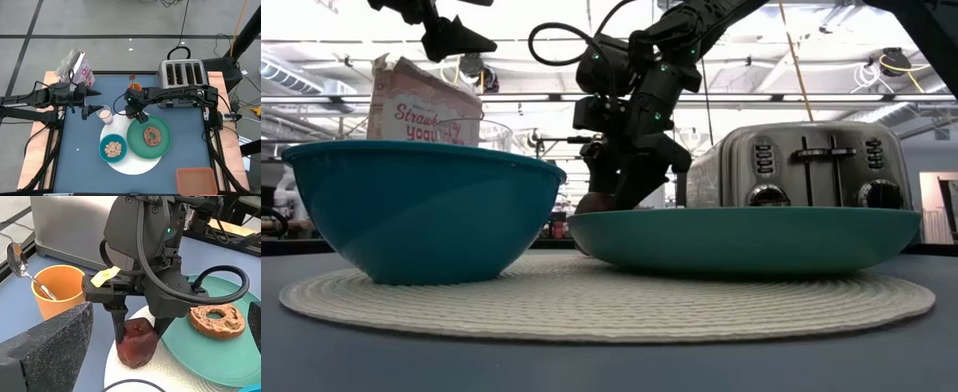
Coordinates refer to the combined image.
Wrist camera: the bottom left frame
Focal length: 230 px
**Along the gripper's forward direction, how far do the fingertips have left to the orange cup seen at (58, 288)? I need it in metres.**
The orange cup seen at (58, 288) is 0.258 metres ahead.

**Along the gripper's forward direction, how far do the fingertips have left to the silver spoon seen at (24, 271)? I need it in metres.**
The silver spoon seen at (24, 271) is 0.212 metres ahead.

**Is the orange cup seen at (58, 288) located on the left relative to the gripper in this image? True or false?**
True.

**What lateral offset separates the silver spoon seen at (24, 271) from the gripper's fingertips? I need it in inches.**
From here, 7.7 inches to the left.

